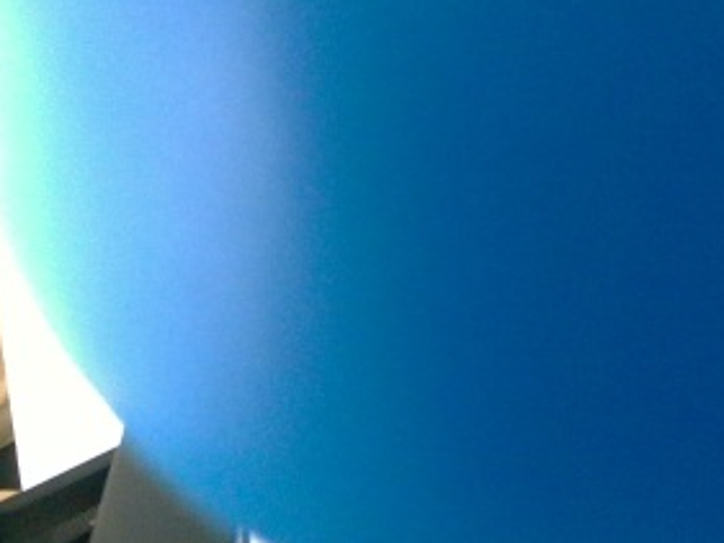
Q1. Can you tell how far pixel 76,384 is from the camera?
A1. It's about 19.9 centimeters away.

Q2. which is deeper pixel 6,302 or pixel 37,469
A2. Pixel 6,302 is the farther one.

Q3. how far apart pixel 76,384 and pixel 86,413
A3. About 1.3 centimeters, straight-line.

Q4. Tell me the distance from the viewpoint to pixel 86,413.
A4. Its depth is about 19.2 centimeters.

